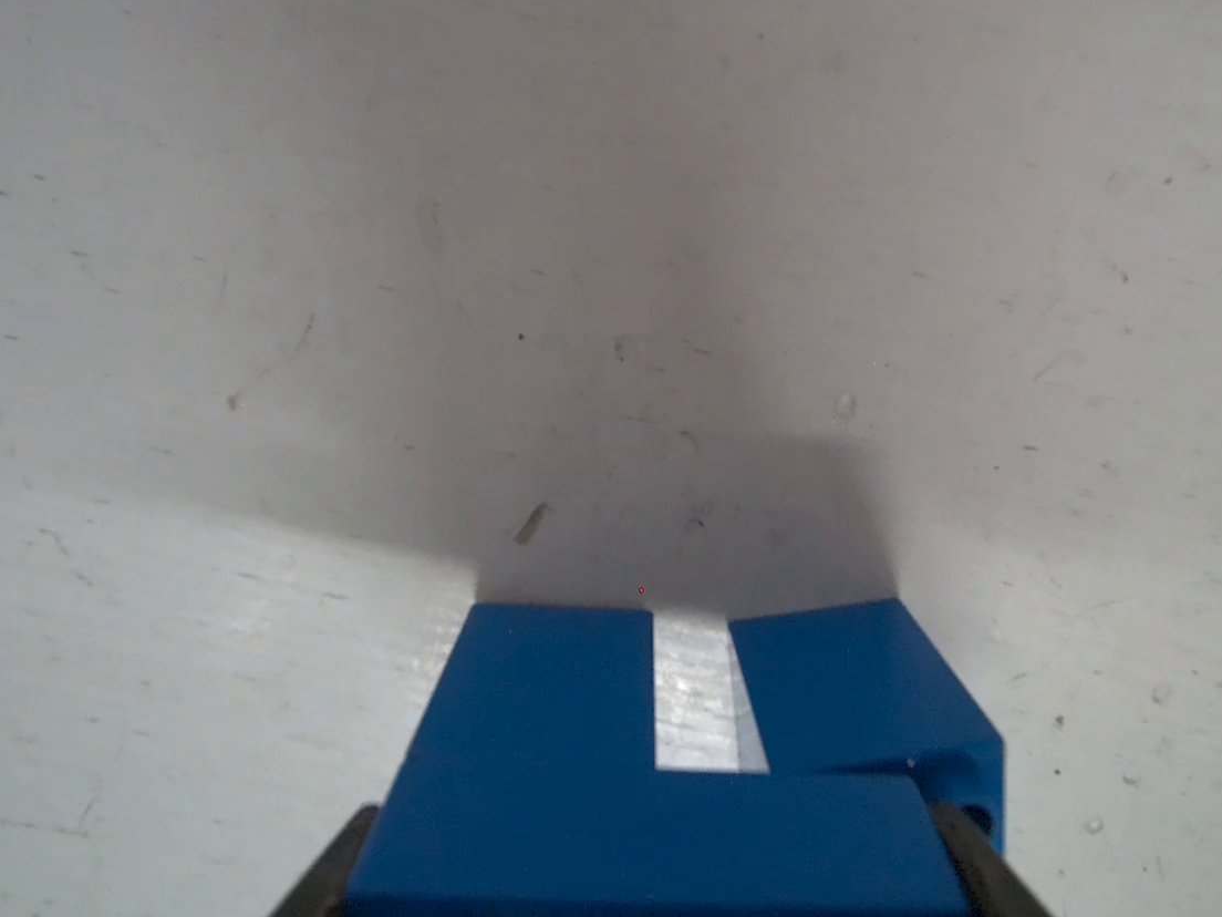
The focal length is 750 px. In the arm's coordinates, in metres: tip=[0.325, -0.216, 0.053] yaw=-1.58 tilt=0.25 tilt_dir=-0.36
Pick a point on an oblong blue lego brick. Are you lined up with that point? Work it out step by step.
Oblong blue lego brick: at (649, 861)
Where the gripper would land: (629, 662)
Offset right in the picture ≈ -0.002 m
Offset up in the picture ≈ 0.011 m, after correcting for the viewing angle (in raw pixels, the point is below the landing spot)
Picture right, in the arm's axes = (cos(yaw), sin(yaw)) = (cos(-1.58), sin(-1.58)) = (-0.009, -1.000)
Picture up, in the arm's axes = (-sin(yaw), cos(yaw)) = (1.000, -0.009)
Move = offset right * picture right + offset up * picture up = -0.002 * (-0.009, -1.000) + 0.011 * (1.000, -0.009) = (0.011, 0.002) m
New position = tip + move = (0.325, -0.216) + (0.011, 0.002) = (0.336, -0.214) m
Length of the move = sqrt(0.011^2 + 0.002^2) = 0.011 m
Lined up (within 0.02 m)? 0.011 < 0.02, so yes
